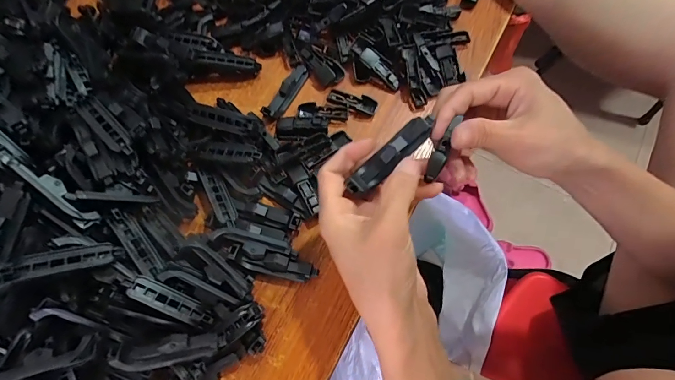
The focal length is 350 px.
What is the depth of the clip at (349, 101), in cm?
35.2
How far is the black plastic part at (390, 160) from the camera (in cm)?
24.2
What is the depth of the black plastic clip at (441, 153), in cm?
24.0
